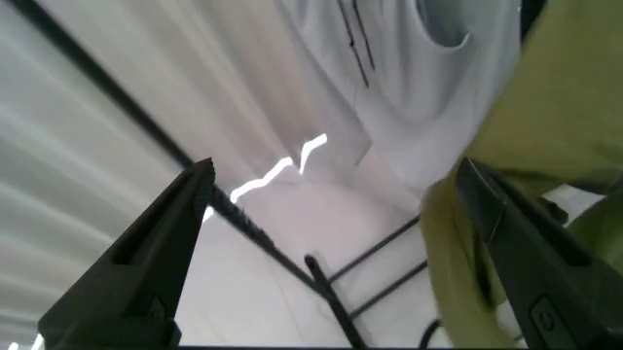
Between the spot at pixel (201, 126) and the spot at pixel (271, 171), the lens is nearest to the spot at pixel (201, 126).
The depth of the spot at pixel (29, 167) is one hundred one centimetres.
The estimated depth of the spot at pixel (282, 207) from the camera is one hundred thirty-nine centimetres.
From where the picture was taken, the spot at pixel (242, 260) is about one hundred twenty-nine centimetres away.
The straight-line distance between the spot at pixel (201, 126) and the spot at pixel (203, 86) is seventeen centimetres.
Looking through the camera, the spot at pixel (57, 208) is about one hundred twelve centimetres away.
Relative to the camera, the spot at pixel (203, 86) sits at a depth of one hundred thirteen centimetres.
